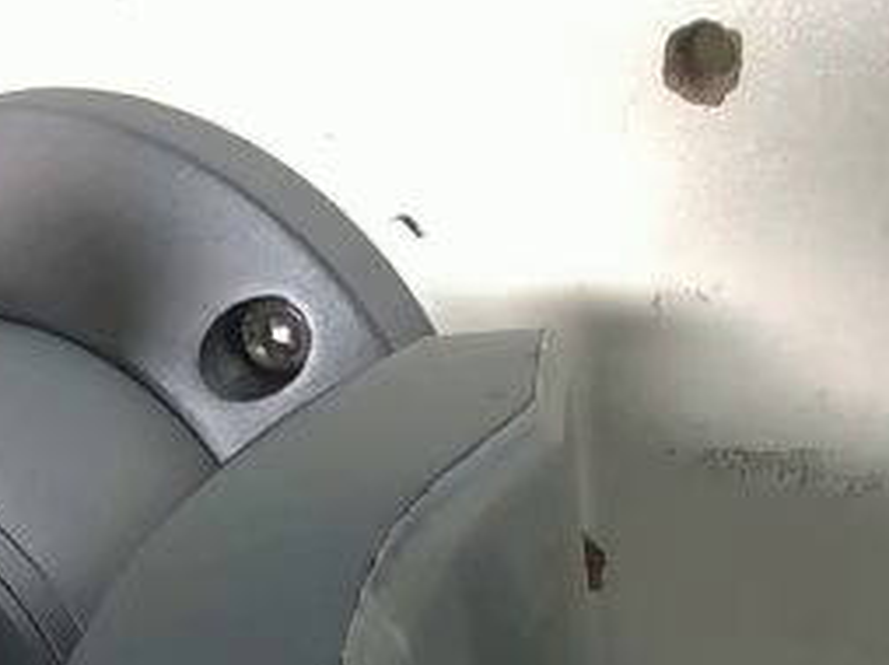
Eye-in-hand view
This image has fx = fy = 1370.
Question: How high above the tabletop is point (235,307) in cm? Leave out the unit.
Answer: 1.5

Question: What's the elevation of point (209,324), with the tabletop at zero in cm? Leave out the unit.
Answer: 1.8

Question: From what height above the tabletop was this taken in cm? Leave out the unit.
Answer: 14.9

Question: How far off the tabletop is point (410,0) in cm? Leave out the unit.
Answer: 0.0

